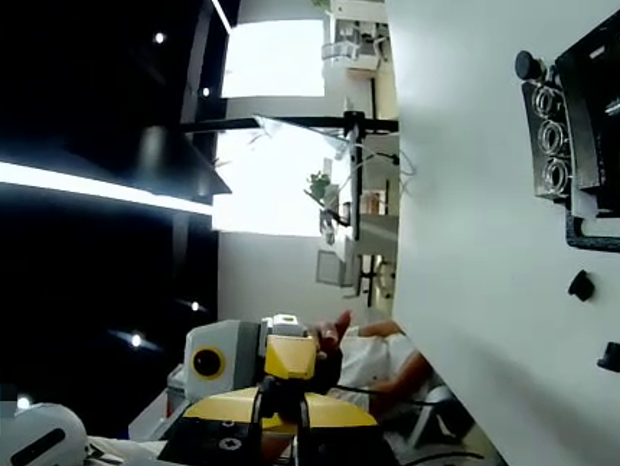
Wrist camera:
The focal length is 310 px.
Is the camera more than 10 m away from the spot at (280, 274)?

no

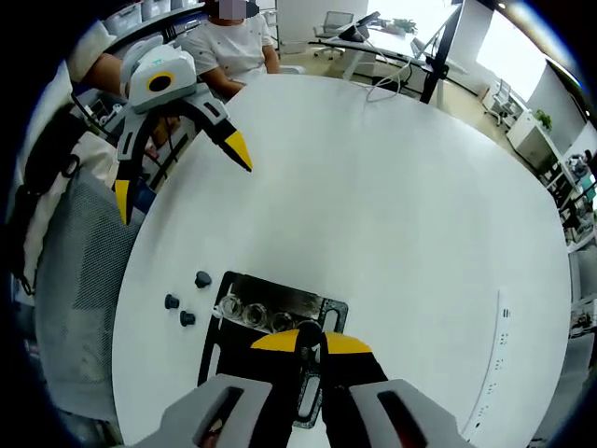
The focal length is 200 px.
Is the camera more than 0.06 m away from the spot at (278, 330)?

yes

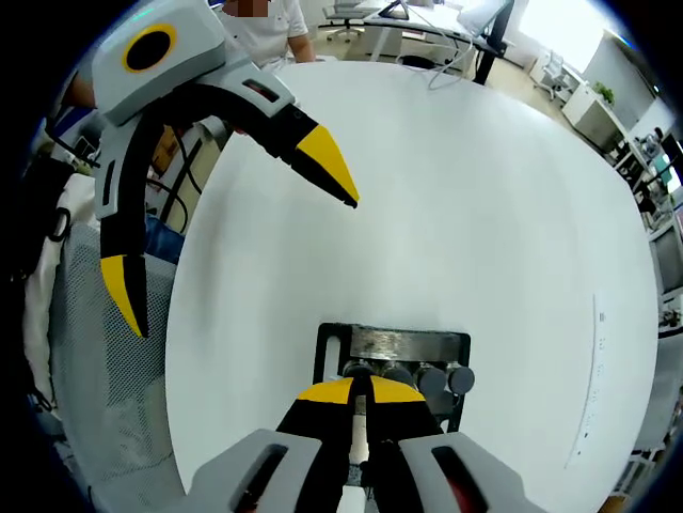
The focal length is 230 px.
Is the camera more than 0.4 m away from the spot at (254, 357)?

no

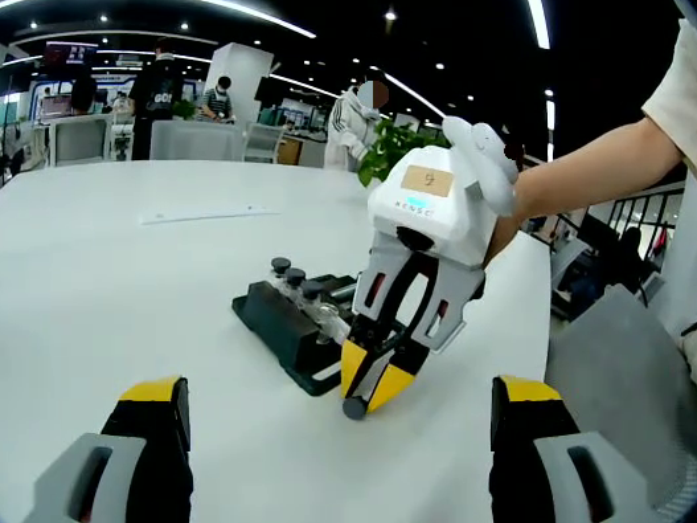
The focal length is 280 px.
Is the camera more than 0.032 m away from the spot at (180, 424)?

yes

